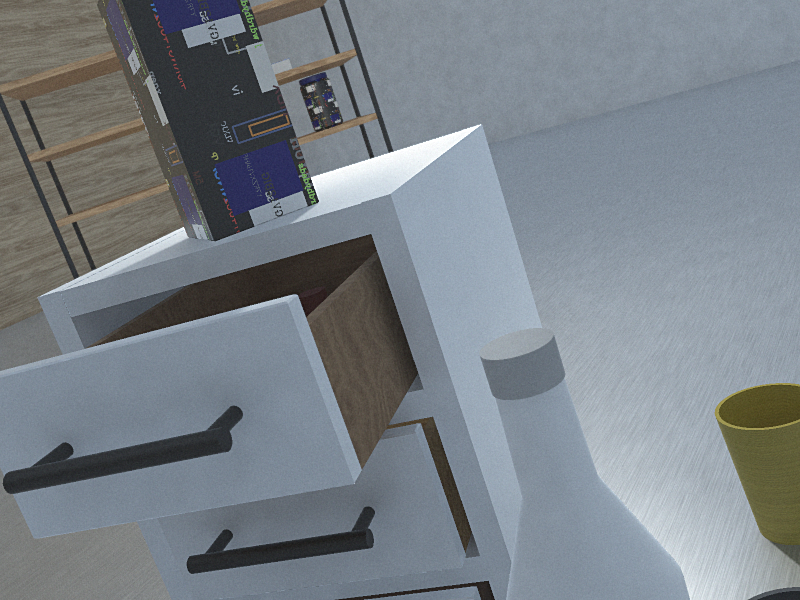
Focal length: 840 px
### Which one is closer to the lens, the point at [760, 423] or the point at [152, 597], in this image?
The point at [760, 423].

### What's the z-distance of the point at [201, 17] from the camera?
I'd estimate 49.6 centimeters.

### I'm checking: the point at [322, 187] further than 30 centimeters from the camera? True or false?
true

